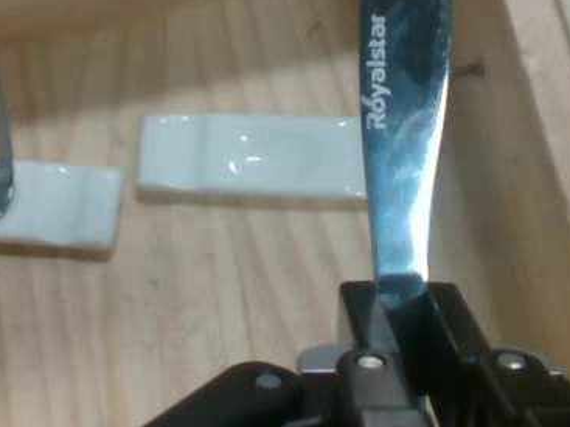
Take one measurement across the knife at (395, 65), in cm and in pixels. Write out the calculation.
Physical span ≈ 1.6 cm
Endpoints: (361, 65), (448, 65)
Span in the image = 448 − 361 = 87 px
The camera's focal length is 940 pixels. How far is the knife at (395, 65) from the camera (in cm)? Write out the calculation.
Distance = focal length × physical span / span in the image = 940 × 1.6 / 87 = 17.3 cm
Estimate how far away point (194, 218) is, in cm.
39.5
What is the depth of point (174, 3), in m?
0.417
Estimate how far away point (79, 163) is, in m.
0.407
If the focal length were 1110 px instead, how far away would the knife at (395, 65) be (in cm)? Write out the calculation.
Distance = focal length × physical span / span in the image = 1110 × 1.6 / 87 = 20.4 cm
